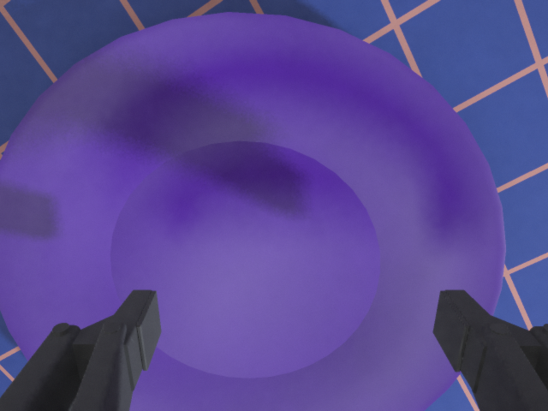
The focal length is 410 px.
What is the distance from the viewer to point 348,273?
18.4 cm

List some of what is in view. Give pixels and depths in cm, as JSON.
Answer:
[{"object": "plate", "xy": [249, 215], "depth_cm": 17.3}]

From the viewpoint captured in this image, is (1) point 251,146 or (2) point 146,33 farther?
(1) point 251,146

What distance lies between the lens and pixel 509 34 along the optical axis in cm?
15.3

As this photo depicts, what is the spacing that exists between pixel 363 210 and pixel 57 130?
0.12 metres

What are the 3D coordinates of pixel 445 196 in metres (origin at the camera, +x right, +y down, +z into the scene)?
(0.066, -0.003, 0.160)

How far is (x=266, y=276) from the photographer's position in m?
0.18

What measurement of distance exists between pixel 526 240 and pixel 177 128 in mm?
156

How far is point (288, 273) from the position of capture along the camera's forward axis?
0.18 m

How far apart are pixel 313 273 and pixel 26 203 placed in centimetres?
12.2

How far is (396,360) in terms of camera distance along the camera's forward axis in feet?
0.63

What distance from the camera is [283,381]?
8.04 inches

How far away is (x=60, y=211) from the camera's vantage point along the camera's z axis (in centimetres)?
16.3

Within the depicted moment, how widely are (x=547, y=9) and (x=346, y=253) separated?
116mm

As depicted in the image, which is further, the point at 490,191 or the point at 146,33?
the point at 490,191

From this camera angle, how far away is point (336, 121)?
0.500ft

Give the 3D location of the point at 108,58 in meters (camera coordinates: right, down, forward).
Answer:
(-0.056, -0.049, 0.136)

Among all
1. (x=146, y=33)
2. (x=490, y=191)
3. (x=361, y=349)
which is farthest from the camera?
(x=361, y=349)
